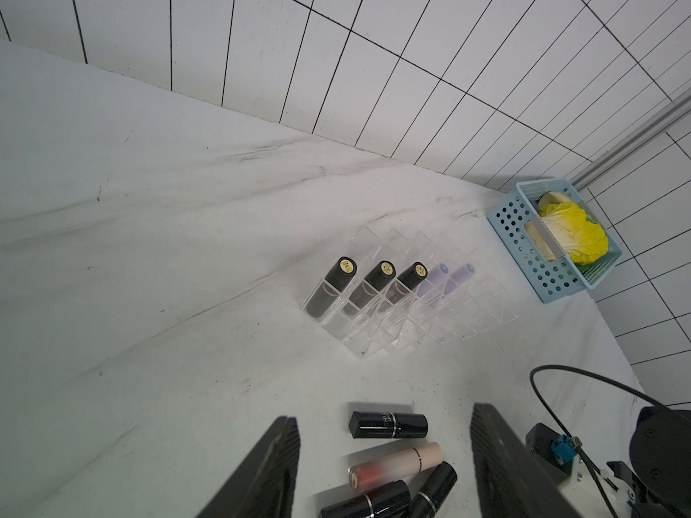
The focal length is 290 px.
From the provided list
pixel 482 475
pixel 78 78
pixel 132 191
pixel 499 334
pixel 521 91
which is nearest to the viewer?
pixel 482 475

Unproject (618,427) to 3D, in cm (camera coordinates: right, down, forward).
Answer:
(44.0, 25.6, 43.2)

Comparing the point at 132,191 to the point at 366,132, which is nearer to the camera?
the point at 132,191

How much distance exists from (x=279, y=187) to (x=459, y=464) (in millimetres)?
337

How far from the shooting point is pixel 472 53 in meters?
0.407

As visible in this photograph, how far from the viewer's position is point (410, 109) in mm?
466

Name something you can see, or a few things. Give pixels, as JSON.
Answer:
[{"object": "clear organizer", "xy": [455, 314]}]

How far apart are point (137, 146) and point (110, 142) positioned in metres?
0.021

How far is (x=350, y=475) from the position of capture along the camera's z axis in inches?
9.56

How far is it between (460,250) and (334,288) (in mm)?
293

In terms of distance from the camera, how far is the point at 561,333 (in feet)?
1.587

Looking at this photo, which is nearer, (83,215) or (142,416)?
(142,416)

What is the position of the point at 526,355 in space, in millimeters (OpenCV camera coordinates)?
(273, 137, 417)

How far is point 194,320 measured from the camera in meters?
0.254

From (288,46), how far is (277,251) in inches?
9.55

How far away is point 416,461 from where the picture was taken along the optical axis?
0.256 metres

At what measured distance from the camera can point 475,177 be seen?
0.625 m

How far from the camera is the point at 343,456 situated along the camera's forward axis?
25.0cm
